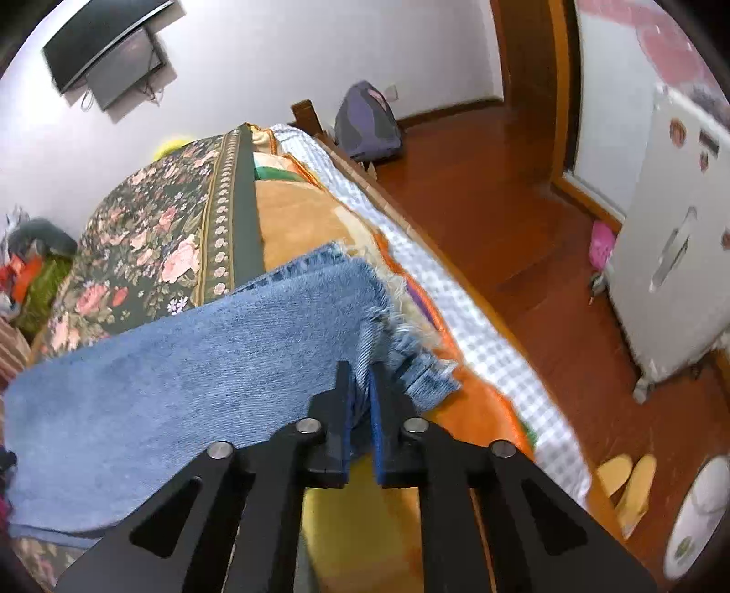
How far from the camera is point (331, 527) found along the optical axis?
10.1cm

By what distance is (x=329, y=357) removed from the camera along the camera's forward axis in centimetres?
15.3

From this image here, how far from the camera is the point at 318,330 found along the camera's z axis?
16.2 centimetres

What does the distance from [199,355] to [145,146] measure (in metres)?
1.564

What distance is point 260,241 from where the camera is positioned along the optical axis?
0.797ft

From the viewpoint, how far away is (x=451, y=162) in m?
1.216

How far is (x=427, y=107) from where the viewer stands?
146.3 cm

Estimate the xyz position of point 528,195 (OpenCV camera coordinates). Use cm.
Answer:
(72.5, -46.0, 98.5)

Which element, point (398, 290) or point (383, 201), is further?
point (383, 201)

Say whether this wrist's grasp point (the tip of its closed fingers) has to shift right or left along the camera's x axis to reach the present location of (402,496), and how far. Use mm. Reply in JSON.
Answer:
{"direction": "right", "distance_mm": 20}

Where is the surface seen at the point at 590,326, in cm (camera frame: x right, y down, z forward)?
(72.3, 7.4, 65.8)

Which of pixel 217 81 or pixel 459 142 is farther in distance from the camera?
pixel 459 142

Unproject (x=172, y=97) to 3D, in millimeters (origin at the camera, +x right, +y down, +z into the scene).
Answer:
(-920, -1020, 881)

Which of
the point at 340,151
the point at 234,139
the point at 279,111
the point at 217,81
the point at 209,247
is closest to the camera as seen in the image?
the point at 209,247

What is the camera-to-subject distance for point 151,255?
31.0cm

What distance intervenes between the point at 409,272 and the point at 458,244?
0.719 m

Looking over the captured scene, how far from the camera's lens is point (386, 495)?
0.366 feet

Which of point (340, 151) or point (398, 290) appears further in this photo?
point (340, 151)

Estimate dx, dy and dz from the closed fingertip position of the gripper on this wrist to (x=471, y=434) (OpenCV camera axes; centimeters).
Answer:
(6.2, 3.6, 0.6)

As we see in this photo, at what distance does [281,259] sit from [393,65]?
1.663 meters

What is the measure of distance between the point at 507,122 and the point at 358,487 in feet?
6.729

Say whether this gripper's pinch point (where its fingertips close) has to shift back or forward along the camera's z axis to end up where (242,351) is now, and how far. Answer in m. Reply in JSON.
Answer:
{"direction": "forward", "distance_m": 0.027}

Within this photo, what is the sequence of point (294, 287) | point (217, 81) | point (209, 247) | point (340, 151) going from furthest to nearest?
1. point (217, 81)
2. point (340, 151)
3. point (209, 247)
4. point (294, 287)

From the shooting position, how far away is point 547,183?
0.994m

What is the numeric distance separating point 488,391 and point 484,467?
0.104 meters

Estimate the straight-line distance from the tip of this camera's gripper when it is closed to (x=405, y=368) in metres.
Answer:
0.028

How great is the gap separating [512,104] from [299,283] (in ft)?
6.898
